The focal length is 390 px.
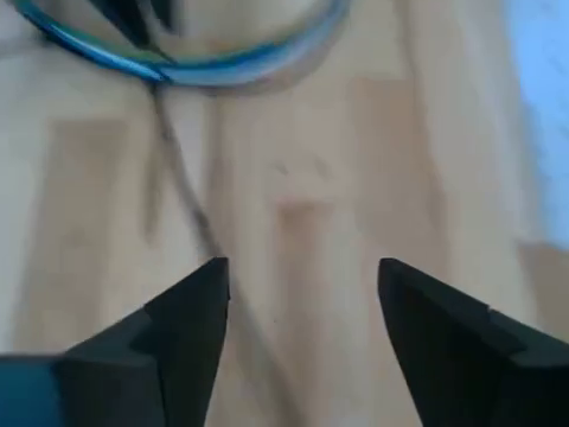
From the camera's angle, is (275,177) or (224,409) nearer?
(224,409)

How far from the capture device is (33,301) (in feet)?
0.62

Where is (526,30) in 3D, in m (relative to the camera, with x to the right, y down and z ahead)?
(0.159, -0.120, 0.256)

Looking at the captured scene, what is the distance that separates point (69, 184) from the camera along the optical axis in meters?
0.21

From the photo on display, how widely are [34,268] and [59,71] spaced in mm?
127

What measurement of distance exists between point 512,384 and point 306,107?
19.9 centimetres

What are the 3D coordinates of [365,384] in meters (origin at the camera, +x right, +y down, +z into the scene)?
(0.038, 0.080, 0.182)

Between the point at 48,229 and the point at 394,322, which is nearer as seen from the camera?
the point at 394,322

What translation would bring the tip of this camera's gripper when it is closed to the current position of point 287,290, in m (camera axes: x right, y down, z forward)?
(-0.006, 0.020, 0.087)

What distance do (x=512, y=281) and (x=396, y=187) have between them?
7.6cm

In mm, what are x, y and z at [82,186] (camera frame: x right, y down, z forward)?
(-113, -15, 212)

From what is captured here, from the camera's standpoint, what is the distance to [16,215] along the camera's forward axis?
20.6cm

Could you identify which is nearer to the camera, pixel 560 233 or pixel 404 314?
pixel 404 314

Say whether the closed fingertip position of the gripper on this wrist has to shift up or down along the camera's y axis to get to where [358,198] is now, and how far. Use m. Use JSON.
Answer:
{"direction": "up", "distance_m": 0.026}

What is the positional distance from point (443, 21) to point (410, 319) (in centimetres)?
24.2

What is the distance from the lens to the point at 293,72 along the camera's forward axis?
242 millimetres

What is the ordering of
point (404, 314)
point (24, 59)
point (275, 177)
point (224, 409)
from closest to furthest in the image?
point (404, 314) < point (224, 409) < point (275, 177) < point (24, 59)

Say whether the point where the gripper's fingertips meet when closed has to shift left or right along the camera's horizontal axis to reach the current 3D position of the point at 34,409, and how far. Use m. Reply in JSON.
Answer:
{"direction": "left", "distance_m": 0.031}

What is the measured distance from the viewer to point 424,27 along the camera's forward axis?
25.8 cm

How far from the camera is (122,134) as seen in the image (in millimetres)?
224

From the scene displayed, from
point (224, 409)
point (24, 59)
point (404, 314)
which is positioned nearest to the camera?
point (404, 314)

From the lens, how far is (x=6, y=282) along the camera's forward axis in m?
0.19

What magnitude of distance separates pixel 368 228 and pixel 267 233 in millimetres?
54

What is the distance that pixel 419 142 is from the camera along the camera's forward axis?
22.8cm

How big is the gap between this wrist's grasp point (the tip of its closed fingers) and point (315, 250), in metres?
0.10

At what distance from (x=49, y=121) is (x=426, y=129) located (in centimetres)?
22.5

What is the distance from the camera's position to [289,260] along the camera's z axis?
0.20 meters
